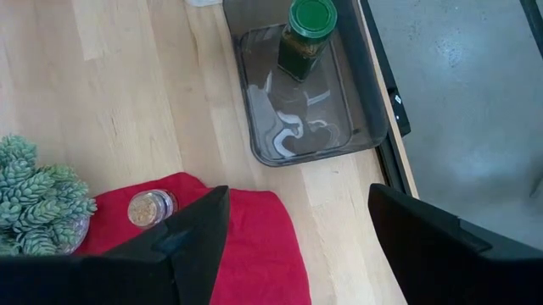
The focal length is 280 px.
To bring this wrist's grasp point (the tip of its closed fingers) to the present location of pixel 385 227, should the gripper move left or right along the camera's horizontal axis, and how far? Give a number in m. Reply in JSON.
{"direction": "right", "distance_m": 0.028}

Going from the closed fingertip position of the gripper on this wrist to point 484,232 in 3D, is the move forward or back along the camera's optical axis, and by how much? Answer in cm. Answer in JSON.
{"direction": "back", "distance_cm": 4.2}

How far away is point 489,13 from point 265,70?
1.578m

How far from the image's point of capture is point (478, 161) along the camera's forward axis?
1.259 metres

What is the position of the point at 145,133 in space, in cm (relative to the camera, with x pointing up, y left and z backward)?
(2.6, 16.0, -35.1)

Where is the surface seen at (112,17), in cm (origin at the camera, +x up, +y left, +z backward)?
(18.4, 21.3, -36.6)

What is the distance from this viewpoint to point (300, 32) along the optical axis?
254mm

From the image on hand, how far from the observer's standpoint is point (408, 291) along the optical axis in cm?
7.9

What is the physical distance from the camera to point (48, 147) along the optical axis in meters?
0.345

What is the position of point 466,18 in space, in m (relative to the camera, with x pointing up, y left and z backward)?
(0.668, -0.966, -1.336)

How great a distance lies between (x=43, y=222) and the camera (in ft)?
0.780

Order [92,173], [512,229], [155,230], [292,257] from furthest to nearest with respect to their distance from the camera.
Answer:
[512,229]
[92,173]
[292,257]
[155,230]

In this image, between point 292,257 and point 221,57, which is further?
point 221,57

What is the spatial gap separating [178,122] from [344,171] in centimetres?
22.4

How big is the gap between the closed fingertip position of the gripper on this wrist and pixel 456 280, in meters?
0.058

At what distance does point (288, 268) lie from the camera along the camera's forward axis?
297 mm

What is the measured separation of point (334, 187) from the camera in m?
0.351

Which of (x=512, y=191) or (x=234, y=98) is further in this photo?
(x=512, y=191)

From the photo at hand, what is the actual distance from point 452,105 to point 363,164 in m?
1.214

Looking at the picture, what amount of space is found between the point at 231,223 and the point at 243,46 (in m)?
0.231

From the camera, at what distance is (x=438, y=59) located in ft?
4.292

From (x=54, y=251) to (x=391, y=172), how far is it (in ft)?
1.196

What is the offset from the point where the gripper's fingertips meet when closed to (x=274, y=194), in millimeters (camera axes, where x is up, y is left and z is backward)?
(-31, 6, -220)

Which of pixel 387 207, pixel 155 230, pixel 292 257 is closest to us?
pixel 155 230

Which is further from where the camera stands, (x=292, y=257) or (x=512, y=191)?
(x=512, y=191)

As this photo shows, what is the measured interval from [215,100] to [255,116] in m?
0.057

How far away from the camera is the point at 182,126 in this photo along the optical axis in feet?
1.160
